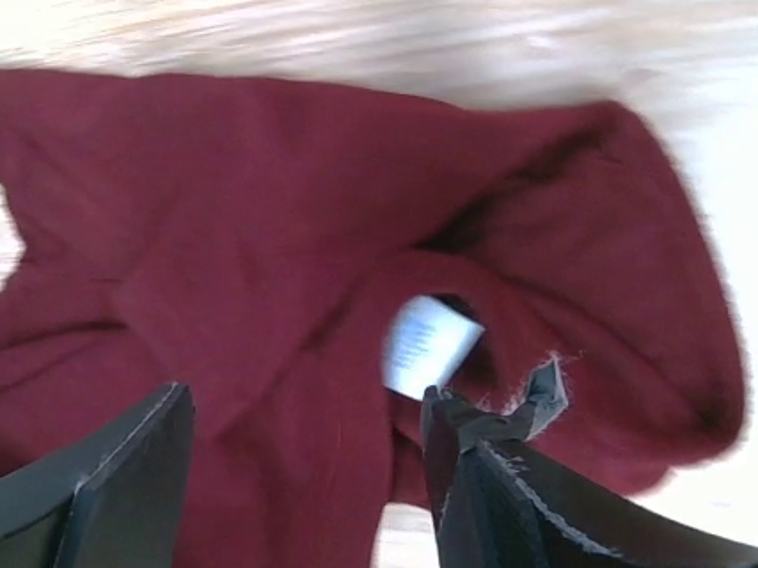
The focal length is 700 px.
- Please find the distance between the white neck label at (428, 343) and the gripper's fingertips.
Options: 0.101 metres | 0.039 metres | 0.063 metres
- 0.063 metres
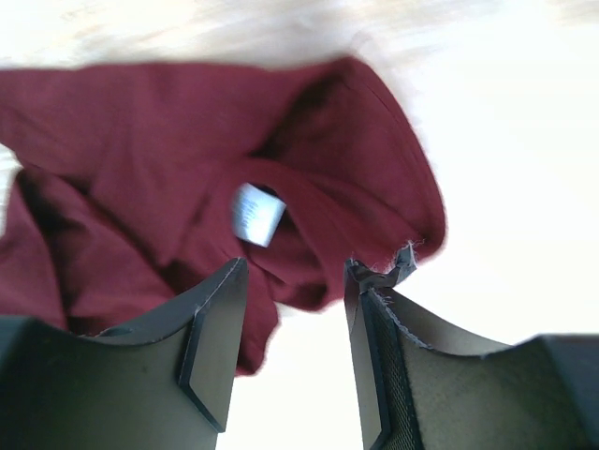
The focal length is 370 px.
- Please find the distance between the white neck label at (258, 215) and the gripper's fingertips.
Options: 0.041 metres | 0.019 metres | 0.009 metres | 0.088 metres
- 0.041 metres
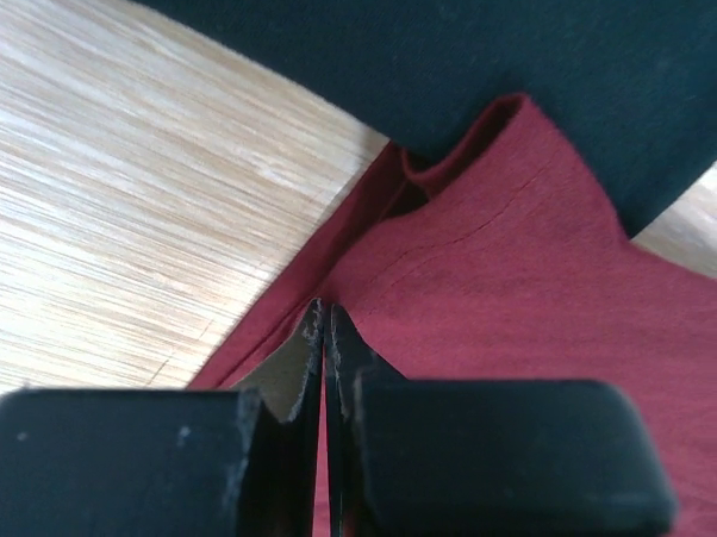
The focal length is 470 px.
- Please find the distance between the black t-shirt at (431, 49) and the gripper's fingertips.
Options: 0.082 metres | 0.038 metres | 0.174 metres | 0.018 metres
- 0.082 metres
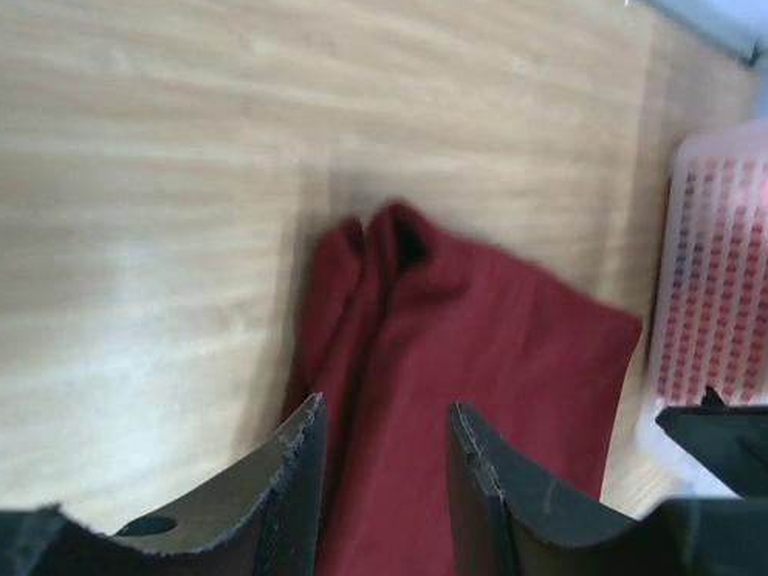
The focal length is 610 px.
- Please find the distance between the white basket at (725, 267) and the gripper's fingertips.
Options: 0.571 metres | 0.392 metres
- 0.392 metres
